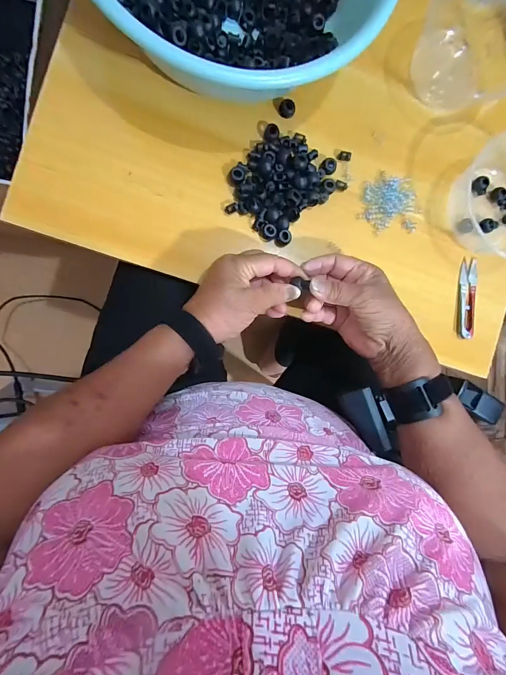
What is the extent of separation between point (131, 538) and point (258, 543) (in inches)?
2.54

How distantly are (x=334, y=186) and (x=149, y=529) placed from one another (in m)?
0.371

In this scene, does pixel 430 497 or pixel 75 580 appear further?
pixel 430 497

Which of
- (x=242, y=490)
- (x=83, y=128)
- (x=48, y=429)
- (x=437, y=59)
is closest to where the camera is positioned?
(x=242, y=490)

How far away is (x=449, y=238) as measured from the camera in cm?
40.6

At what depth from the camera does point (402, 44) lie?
1.281ft

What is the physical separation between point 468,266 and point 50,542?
49.7 cm

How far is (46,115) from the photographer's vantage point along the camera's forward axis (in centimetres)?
32.4

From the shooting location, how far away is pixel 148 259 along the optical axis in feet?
1.134

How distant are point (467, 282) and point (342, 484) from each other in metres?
0.344

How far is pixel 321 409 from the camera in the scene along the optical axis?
1.112ft

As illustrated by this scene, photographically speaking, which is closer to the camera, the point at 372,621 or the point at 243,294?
the point at 372,621

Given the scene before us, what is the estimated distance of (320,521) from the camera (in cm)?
18.6

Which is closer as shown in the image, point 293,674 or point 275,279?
point 293,674

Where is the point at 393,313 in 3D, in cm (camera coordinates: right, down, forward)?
(13.4, -2.3, 30.6)

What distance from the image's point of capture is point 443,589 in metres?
0.167

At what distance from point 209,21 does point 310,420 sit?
416 millimetres

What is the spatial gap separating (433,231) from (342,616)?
41.1 centimetres

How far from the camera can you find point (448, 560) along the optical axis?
177 mm

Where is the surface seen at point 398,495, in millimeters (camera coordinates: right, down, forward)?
(91, 99, 201)

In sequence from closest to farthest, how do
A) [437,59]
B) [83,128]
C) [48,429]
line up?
[48,429], [83,128], [437,59]

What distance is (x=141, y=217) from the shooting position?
1.132ft

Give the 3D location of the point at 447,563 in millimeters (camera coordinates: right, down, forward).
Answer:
(107, 124, 176)
